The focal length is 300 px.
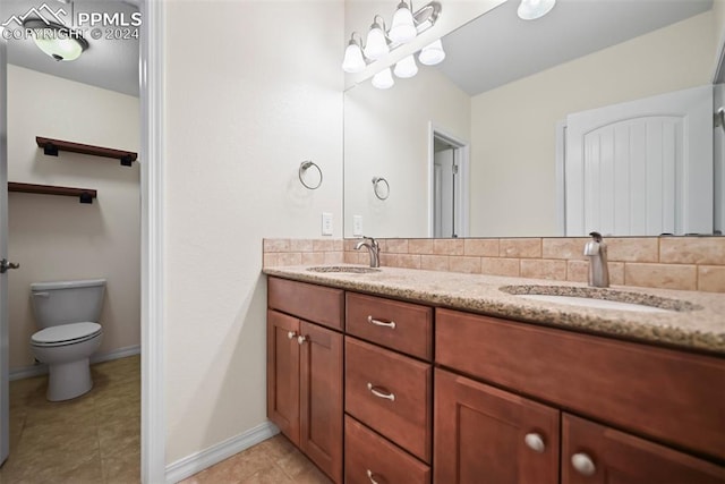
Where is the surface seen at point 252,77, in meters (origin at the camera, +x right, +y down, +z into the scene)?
(-0.56, -0.83, 1.52)

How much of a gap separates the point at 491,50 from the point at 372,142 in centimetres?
76

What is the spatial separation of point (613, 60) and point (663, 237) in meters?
0.61

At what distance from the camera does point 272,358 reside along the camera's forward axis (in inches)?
59.5

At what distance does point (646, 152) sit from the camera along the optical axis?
98cm

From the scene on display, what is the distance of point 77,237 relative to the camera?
246cm

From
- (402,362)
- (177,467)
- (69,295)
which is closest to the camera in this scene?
(402,362)

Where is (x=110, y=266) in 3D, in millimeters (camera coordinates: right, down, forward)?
(-2172, 215, 2600)

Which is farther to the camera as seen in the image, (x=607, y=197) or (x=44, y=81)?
(x=44, y=81)

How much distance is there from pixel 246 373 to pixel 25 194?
7.67ft

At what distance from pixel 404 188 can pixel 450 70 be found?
0.61 m

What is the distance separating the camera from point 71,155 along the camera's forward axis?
2439 millimetres

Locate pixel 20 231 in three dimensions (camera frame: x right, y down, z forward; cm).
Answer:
(-255, -8, 225)

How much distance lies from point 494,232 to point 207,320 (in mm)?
1337

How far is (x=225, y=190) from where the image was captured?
1422mm

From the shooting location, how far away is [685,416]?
18.5 inches

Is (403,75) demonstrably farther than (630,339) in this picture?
Yes

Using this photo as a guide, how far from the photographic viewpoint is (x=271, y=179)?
1578 mm

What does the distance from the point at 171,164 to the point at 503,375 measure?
4.63 ft

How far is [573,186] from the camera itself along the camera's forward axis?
1118 millimetres

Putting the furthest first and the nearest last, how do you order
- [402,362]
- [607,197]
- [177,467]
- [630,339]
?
[177,467] → [607,197] → [402,362] → [630,339]

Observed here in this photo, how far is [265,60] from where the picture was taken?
61.9 inches
